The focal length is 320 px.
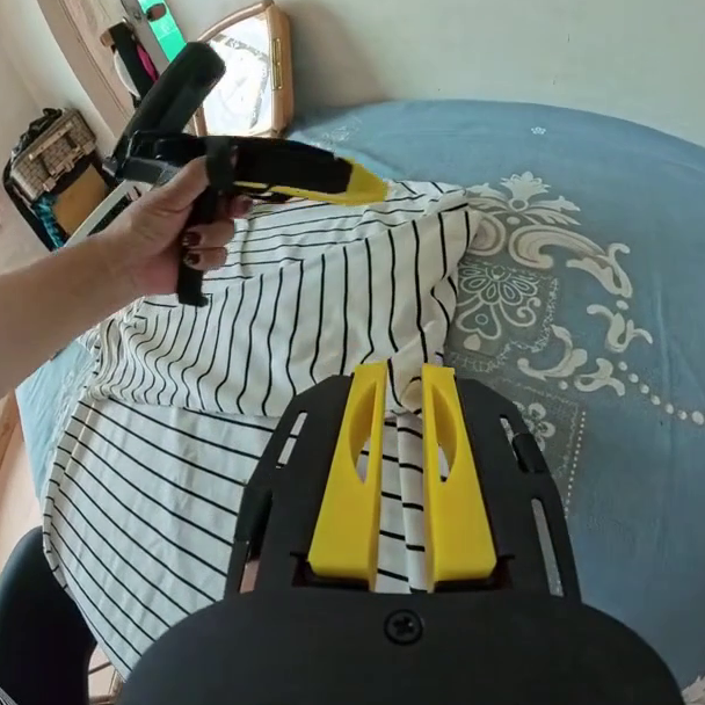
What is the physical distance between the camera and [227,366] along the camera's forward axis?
34.4 cm

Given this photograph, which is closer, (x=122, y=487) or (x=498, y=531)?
(x=498, y=531)

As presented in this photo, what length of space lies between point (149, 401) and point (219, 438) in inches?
5.60

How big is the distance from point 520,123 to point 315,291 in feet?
1.550

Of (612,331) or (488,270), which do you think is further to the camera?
(488,270)

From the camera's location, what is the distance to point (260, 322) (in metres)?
0.363

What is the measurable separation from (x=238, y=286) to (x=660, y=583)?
0.522 metres

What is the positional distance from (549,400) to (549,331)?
66 millimetres

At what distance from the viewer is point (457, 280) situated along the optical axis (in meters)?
0.304

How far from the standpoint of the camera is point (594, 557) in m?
0.145

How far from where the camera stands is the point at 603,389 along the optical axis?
202mm

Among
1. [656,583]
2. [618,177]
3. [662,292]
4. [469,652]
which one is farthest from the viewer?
[618,177]

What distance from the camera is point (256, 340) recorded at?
35.0 centimetres

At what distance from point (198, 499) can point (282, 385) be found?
5.37 inches

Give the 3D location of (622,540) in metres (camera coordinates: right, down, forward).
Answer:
(0.174, 0.124, 0.141)

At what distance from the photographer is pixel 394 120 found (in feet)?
1.896

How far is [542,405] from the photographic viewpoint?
0.215m

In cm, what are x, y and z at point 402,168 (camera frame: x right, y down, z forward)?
(6.9, -28.3, 45.2)

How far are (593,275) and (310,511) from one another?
0.327 metres

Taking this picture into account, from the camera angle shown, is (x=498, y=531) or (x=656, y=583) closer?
(x=498, y=531)

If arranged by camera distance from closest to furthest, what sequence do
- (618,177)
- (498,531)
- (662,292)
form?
1. (498,531)
2. (662,292)
3. (618,177)

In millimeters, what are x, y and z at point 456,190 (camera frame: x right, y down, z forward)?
(120, -199, 356)

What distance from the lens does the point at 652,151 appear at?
0.315 m
